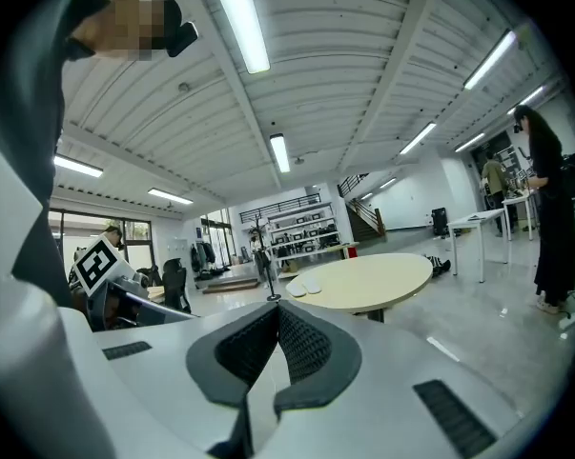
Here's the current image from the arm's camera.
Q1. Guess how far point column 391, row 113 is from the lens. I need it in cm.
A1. 205.3 cm.

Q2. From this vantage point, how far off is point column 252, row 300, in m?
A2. 2.916 m.

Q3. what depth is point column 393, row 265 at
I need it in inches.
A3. 35.1 in.

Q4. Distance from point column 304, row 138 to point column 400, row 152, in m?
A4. 2.519 m.

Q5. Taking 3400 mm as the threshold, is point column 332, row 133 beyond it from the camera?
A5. No.

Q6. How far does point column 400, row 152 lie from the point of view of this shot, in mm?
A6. 2899 mm.

